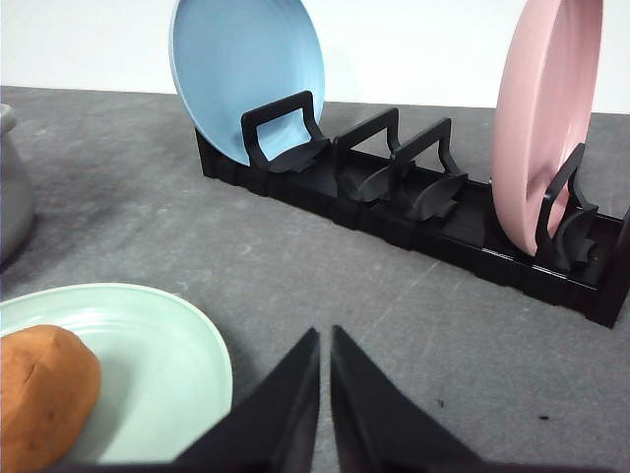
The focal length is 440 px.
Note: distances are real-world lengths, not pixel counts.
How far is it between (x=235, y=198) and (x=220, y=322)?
6.98 inches

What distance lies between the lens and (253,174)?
44.9 cm

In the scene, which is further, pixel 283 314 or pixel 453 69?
pixel 453 69

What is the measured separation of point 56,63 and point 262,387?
900mm

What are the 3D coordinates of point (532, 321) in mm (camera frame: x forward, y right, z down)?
(298, 139, 58)

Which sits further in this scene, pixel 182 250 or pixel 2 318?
pixel 182 250

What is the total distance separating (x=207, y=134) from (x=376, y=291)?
222mm

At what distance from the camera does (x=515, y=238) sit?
290mm

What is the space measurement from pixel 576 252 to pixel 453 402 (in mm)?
158

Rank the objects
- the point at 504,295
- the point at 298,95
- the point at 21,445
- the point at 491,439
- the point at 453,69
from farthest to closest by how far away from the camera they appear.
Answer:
the point at 453,69, the point at 298,95, the point at 504,295, the point at 491,439, the point at 21,445

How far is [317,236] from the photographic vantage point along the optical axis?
0.39 m

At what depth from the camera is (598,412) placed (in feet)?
0.79

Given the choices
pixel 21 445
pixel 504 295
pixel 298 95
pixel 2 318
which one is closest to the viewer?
pixel 21 445

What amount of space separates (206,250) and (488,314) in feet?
0.74

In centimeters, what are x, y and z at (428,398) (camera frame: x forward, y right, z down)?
(24.8, 5.8, 9.1)

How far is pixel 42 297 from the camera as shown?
0.940 ft

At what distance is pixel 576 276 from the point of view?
1.036 feet

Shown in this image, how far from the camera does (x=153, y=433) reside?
22.8 cm

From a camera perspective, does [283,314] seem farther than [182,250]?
No

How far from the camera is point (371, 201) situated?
386 mm

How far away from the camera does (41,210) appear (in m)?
0.43

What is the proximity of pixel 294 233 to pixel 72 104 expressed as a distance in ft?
1.79

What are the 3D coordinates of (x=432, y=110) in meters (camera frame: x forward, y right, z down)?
(0.668, 0.163, -0.186)
